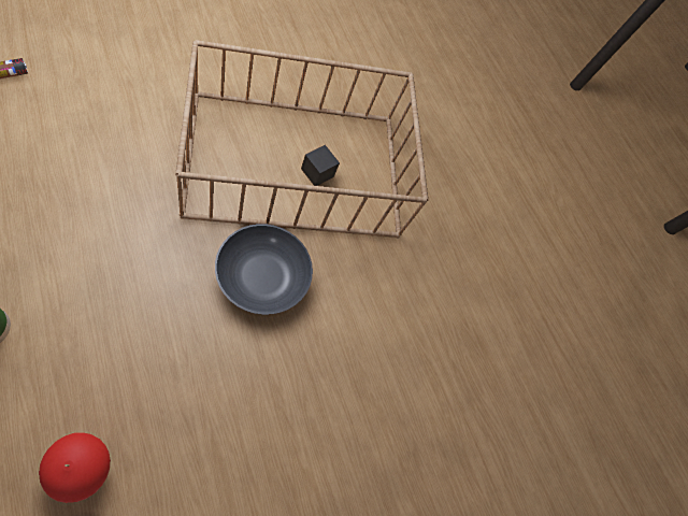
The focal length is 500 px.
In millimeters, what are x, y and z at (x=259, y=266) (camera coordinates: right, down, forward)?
(-136, 13, 790)

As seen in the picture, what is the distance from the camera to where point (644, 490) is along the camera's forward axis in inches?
31.66

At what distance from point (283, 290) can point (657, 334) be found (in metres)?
0.686

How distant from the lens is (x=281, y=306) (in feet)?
2.467

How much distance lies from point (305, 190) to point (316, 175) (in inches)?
5.42

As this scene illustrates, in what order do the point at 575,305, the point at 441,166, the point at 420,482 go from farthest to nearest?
the point at 441,166
the point at 575,305
the point at 420,482

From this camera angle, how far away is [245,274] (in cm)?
77.8

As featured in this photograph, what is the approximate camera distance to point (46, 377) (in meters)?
0.647

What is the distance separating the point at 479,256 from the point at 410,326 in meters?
0.201

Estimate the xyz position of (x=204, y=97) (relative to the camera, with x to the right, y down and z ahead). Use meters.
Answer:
(-0.257, -0.297, 0.900)

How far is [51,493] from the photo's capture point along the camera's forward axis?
1.808ft

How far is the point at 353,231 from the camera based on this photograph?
2.807 ft

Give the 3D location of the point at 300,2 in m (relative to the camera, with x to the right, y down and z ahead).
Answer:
(-0.096, -0.556, 1.075)

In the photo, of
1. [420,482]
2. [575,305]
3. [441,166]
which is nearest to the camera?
[420,482]

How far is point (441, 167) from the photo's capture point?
97.8cm

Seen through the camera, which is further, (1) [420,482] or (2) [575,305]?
(2) [575,305]

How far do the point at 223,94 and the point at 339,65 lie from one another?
0.221 m

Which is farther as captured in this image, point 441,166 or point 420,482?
point 441,166

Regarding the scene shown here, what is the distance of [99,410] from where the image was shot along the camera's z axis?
0.648 meters

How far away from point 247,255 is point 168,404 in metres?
0.256

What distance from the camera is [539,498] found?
756mm

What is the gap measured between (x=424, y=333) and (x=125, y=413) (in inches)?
18.34
